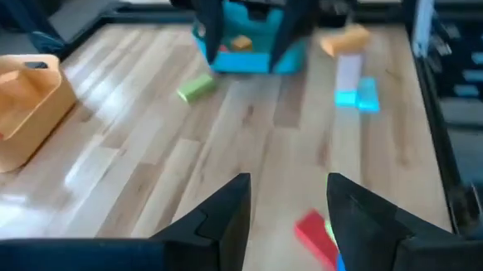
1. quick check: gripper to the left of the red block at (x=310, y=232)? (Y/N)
Y.
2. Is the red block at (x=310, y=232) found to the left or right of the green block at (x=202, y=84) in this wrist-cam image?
right
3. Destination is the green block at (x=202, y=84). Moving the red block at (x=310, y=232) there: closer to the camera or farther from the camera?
farther
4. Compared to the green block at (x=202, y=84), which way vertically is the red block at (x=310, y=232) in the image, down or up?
down
